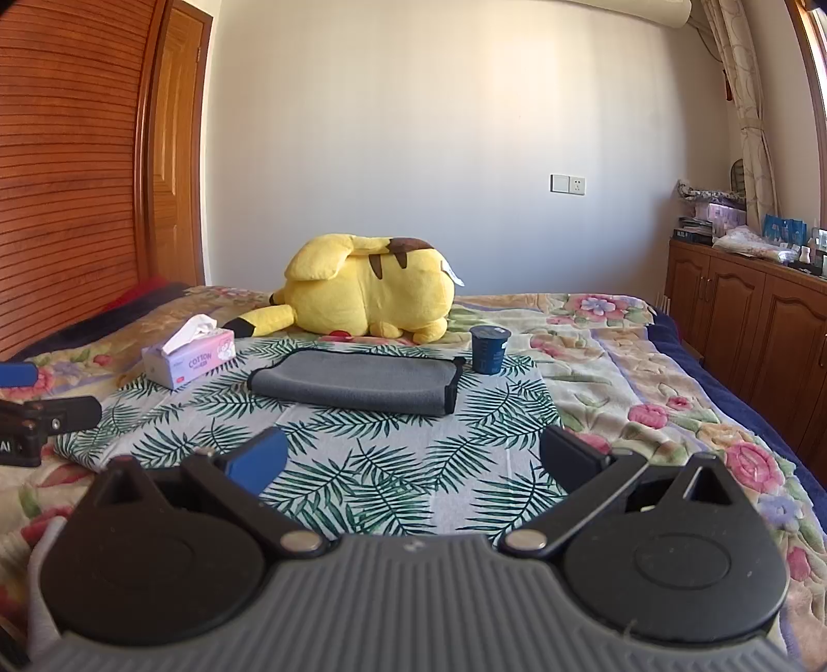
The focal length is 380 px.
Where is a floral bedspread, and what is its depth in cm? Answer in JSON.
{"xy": [618, 393], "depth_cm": 58.0}
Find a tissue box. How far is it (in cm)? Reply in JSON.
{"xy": [173, 369], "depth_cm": 50.0}
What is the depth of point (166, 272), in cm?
159.8
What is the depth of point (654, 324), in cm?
88.6
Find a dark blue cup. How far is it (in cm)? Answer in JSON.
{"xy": [489, 341], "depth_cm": 59.1}
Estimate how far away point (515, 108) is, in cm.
149.5
